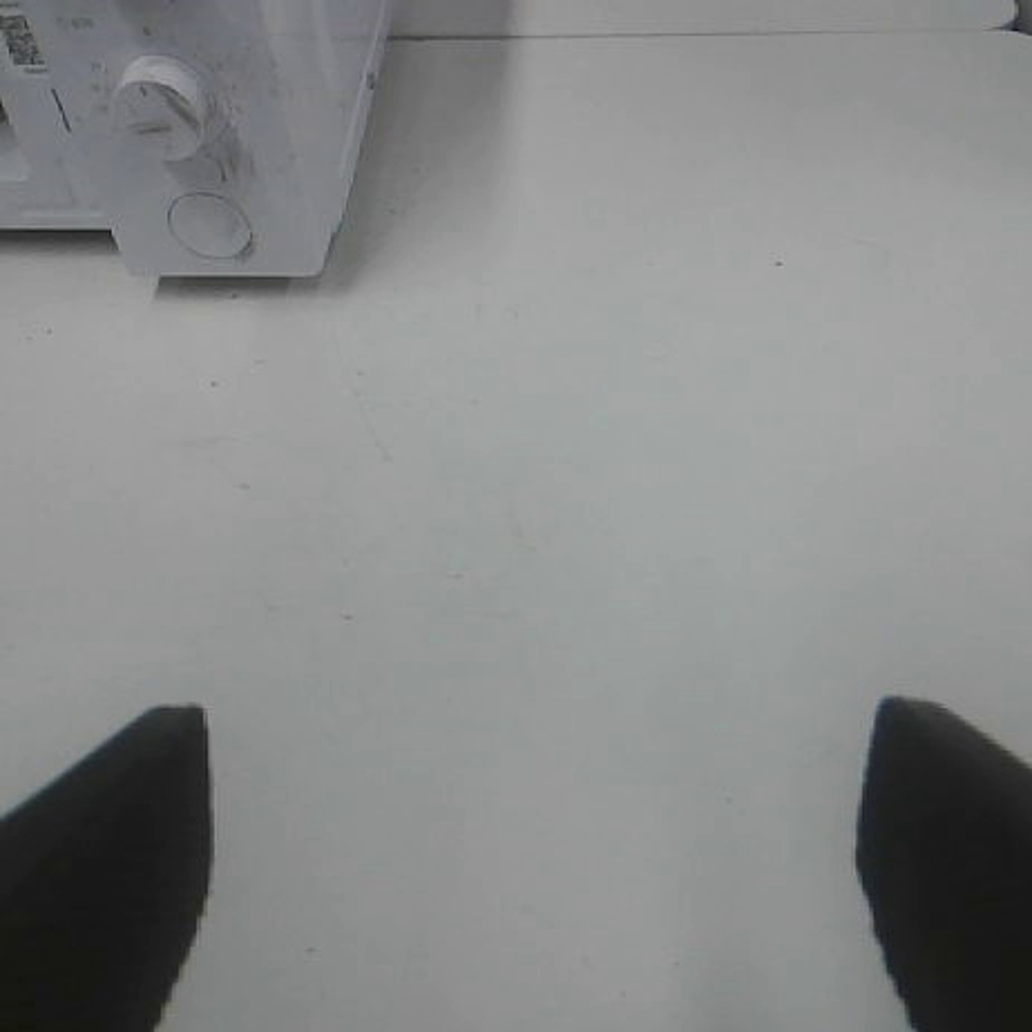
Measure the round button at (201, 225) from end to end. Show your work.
True size ~ 3.5 cm
Edges: (170, 225), (249, 225)
Size in the image = 249 - 170 = 79 px
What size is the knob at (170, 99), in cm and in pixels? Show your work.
True size ~ 3.7 cm
Edges: (138, 143), (193, 70)
Size in the image = sqrt((193 - 138)**2 + (143 - 70)**2) = 91 px
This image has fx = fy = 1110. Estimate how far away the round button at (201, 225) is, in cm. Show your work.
Distance = focal length * true size / size in the image = 1110 * 3.5 / 79 = 49.2 cm
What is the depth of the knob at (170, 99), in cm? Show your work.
Distance = focal length * true size / size in the image = 1110 * 3.7 / 91 = 45.1 cm
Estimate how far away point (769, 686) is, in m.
0.392
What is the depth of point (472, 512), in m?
0.449
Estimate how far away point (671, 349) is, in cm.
50.8
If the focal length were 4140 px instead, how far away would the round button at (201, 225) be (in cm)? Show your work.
Distance = focal length * true size / size in the image = 4140 * 3.5 / 79 = 183.4 cm
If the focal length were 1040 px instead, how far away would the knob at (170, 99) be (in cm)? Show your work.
Distance = focal length * true size / size in the image = 1040 * 3.7 / 91 = 42.3 cm
